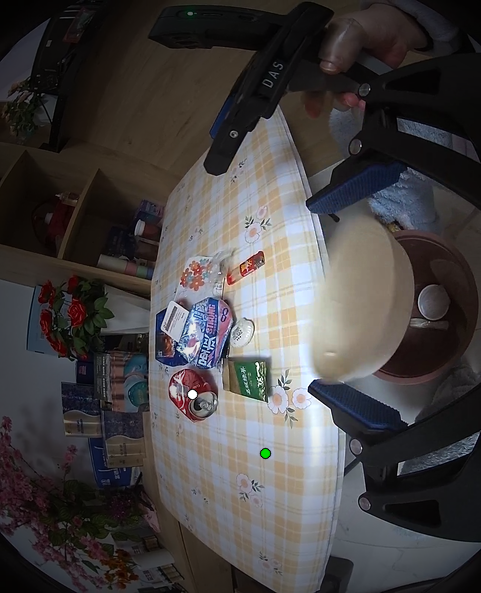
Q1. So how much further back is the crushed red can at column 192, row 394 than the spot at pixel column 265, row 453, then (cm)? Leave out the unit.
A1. 7.2

